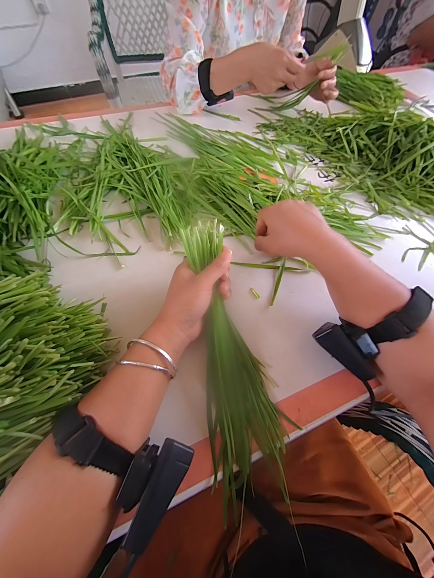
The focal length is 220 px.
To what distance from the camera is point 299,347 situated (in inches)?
11.51

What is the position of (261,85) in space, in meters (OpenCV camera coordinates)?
(0.095, -0.439, 0.473)

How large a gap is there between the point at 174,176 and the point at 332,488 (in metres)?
0.61

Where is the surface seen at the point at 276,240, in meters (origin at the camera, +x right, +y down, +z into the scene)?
(0.079, -0.065, 0.291)

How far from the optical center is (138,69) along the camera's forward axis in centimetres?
144.1

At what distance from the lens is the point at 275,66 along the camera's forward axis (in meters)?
0.44

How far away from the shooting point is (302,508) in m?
0.35

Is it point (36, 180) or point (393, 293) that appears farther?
point (36, 180)

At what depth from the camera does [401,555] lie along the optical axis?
1.092ft

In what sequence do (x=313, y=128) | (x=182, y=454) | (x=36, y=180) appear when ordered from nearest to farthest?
(x=182, y=454)
(x=36, y=180)
(x=313, y=128)

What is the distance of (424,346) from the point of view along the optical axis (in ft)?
0.73

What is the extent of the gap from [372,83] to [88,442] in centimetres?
98.4

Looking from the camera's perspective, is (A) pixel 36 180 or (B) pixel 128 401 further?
(A) pixel 36 180

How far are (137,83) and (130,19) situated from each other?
0.917 ft

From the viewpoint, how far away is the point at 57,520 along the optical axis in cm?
15.0

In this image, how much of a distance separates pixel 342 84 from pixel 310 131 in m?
0.28

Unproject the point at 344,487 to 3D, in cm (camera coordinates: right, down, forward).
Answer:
(21.1, 32.7, 36.2)

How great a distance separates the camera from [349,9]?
1.32m

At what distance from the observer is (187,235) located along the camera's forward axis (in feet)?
0.88

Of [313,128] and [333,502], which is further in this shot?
[313,128]

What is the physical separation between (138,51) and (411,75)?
1508mm

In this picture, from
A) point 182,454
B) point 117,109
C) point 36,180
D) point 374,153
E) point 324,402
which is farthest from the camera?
point 117,109

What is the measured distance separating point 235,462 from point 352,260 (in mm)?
254
